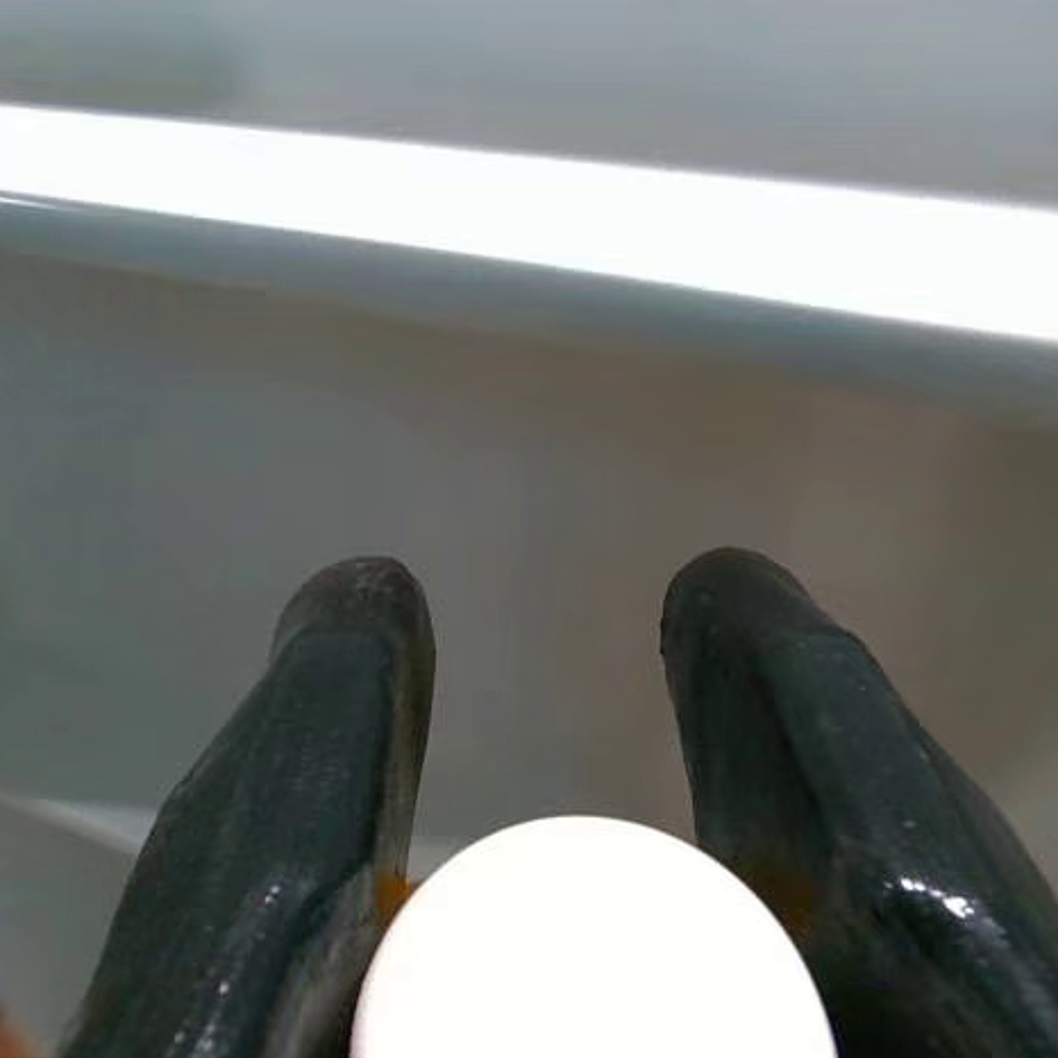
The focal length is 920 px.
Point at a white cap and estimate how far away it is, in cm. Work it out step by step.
Pixel: (595, 956)
Endpoints: (378, 952), (798, 952)
Size in the image = 798 − 378 = 420 px
Actual size ≈ 2.7 cm
Depth = focal length × actual size / size in the image = 920 × 2.7 / 420 = 5.9 cm
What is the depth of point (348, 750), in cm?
6.4
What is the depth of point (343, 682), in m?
0.069
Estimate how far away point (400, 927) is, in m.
0.060
